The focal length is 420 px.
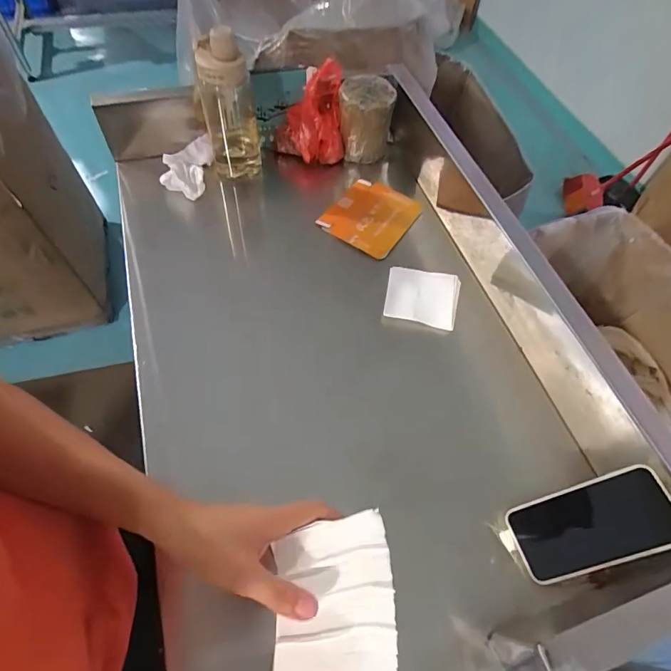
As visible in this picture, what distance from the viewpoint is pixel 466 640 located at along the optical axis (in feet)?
1.34

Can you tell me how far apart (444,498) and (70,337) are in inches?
59.52

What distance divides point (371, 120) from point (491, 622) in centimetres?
69.4

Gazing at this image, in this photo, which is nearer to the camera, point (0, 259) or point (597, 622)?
point (597, 622)

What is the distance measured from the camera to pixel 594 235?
0.89 m

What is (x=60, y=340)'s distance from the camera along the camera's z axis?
150.6 cm

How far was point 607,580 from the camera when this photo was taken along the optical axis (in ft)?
1.42

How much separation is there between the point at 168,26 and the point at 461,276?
221.7 centimetres

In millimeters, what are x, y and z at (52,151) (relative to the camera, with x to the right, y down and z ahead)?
(-882, -574, 1309)

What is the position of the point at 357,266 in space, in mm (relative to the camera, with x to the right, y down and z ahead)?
(35, -108, 657)

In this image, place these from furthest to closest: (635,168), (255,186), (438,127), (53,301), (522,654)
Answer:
(635,168) → (53,301) → (255,186) → (438,127) → (522,654)

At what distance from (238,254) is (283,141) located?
21.3 centimetres

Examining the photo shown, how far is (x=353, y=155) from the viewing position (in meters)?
0.75

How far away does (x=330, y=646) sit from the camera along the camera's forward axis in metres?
0.33

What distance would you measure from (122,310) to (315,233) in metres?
1.15

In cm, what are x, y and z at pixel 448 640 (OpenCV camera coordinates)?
(10.9, 29.5, 40.6)

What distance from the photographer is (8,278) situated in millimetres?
1225

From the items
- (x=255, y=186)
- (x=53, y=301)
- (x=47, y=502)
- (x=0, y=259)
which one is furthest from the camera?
(x=53, y=301)

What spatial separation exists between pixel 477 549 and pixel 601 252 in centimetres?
75.0

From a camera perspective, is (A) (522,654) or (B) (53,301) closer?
(A) (522,654)

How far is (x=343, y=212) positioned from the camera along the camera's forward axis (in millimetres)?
699

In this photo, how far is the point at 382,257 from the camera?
0.66 metres

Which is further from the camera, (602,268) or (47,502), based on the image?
(602,268)
